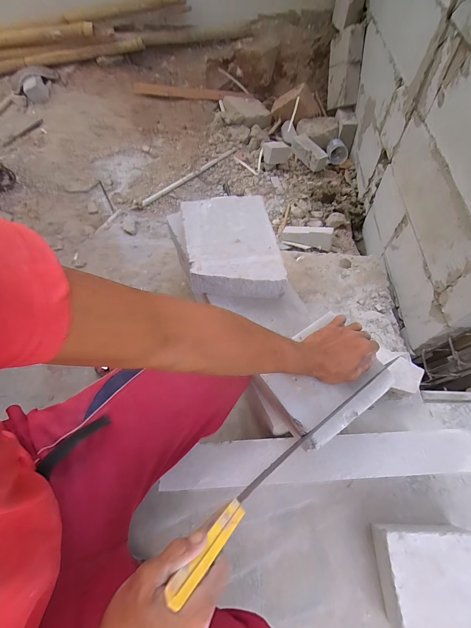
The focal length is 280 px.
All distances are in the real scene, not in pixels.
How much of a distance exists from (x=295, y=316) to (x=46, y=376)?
687 millimetres

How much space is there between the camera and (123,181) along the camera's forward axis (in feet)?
3.585

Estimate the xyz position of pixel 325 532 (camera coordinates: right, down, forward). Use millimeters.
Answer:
(201, 487, 617)

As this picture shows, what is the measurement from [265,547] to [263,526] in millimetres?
38

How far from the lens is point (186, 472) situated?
1.627ft

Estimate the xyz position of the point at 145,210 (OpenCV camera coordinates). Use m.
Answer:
(-0.341, -0.392, 1.051)

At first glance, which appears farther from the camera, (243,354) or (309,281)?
(309,281)

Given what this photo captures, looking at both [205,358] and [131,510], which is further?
[131,510]

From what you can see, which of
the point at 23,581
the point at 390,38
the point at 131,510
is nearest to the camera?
the point at 23,581

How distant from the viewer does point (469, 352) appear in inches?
29.84

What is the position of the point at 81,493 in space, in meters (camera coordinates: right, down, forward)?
(-0.213, 0.249, 0.383)

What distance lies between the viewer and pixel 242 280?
0.566 m

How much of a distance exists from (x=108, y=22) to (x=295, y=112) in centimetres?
82.5

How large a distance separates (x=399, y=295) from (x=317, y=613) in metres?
0.902

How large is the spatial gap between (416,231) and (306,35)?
1.276m

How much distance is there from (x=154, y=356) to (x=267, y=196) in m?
1.174

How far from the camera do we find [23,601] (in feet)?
0.775

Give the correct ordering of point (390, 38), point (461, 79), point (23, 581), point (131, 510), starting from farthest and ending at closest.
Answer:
point (390, 38), point (461, 79), point (131, 510), point (23, 581)

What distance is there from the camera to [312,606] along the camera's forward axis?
55.8 cm

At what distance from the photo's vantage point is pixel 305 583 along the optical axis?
0.576 metres

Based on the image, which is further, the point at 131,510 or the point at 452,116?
the point at 452,116

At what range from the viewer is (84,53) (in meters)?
1.001

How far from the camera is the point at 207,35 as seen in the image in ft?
3.859
